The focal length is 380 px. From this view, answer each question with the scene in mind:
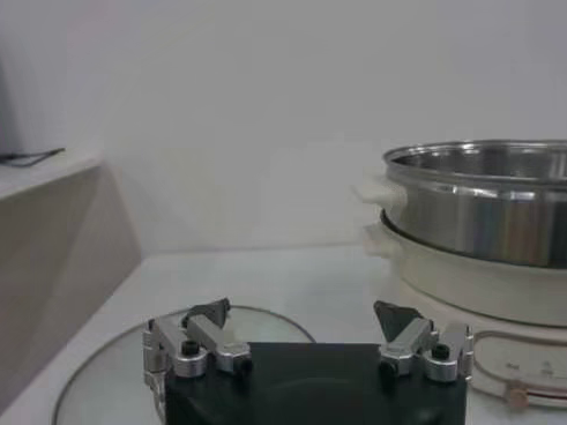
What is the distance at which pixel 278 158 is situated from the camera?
74.2cm

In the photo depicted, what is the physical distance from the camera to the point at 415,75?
68.9 cm

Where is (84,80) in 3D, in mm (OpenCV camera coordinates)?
(-377, -251, 724)

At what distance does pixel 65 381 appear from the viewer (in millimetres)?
458

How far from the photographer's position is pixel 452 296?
0.37 meters

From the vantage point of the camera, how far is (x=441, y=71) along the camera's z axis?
0.68 m

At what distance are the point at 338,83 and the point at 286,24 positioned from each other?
13.9 centimetres

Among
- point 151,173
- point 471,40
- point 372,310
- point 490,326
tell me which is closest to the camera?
point 490,326

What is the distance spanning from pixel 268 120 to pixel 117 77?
29.6cm

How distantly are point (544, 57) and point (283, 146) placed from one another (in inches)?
19.59

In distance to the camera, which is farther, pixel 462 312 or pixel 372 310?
pixel 372 310

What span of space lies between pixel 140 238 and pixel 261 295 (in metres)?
0.34

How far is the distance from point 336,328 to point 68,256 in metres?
0.63

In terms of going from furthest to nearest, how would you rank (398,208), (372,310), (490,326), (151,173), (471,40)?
1. (151,173)
2. (471,40)
3. (372,310)
4. (398,208)
5. (490,326)

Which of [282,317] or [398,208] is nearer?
[398,208]

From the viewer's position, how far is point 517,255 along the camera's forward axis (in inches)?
12.23

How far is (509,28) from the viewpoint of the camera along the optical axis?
658 millimetres

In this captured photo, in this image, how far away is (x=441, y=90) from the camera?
27.29 inches

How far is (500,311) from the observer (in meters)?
0.34

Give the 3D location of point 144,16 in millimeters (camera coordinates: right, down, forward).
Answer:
(-250, -353, 687)

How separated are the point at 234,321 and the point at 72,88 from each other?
0.55m

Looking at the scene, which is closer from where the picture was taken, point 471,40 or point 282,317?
point 282,317

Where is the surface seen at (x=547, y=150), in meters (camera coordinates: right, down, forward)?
(0.359, -0.084, 0.505)
